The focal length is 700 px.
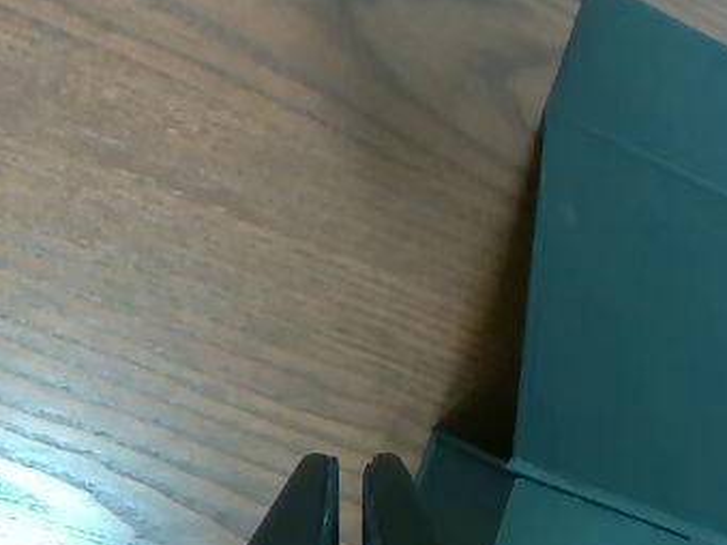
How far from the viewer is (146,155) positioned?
0.301 meters

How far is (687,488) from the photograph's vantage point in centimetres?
25.8

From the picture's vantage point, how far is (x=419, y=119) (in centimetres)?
33.0

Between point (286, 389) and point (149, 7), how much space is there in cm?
18.1

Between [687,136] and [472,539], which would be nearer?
[472,539]

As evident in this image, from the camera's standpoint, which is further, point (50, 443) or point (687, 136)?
point (687, 136)

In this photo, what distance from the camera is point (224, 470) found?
30.3cm

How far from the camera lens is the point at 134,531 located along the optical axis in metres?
0.293

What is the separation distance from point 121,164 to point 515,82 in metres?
0.192

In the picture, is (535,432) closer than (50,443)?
Yes

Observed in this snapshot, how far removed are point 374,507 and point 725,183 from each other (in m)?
0.350

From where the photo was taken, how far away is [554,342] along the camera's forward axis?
0.879 ft

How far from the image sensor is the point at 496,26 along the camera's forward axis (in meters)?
0.342

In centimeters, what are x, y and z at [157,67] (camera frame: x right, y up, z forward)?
(-9.2, 9.1, 30.3)

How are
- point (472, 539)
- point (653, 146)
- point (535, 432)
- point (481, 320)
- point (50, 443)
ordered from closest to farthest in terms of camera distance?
point (535, 432)
point (50, 443)
point (472, 539)
point (481, 320)
point (653, 146)

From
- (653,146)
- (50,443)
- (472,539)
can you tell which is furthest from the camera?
(653,146)

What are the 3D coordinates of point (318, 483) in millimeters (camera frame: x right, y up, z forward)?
(-5, -25, 83)

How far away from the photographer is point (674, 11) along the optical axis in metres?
0.366

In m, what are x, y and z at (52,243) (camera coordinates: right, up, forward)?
(-0.132, 0.012, 0.290)

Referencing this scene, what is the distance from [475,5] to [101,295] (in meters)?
0.223

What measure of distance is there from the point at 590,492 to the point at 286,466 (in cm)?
13.0

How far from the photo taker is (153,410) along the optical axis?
0.297 m

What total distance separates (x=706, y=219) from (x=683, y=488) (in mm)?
146
